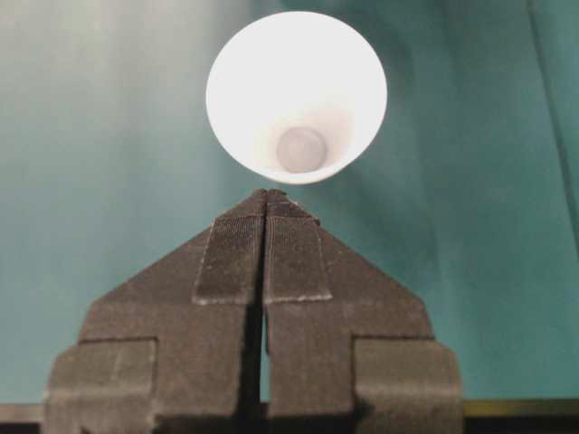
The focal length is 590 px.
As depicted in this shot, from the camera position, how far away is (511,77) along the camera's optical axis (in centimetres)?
33.7

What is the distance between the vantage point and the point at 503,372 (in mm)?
302

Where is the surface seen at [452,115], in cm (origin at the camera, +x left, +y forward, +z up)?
(-9.5, 33.4, 6.3)

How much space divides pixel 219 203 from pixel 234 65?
86 millimetres

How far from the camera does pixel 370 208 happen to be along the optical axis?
324mm

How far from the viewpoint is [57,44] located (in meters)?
0.355

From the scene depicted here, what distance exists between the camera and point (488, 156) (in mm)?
327

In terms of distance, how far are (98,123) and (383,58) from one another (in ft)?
0.560

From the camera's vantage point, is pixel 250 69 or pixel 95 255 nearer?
pixel 250 69

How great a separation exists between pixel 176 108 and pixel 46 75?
0.083 metres

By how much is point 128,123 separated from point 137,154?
0.020 meters

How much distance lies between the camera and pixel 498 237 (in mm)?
317

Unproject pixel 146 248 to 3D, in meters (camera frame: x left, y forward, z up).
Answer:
(0.077, 0.325, -0.012)

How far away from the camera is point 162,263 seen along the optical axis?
0.102 meters

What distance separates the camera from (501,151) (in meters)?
0.328

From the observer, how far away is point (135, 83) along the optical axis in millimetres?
347

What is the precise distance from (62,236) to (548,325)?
0.266m

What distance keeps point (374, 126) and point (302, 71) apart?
59 mm

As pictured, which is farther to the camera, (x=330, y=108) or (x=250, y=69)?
(x=330, y=108)

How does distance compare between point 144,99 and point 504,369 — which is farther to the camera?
point 144,99

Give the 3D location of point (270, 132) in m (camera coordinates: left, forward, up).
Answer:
(0.009, 0.323, 0.051)
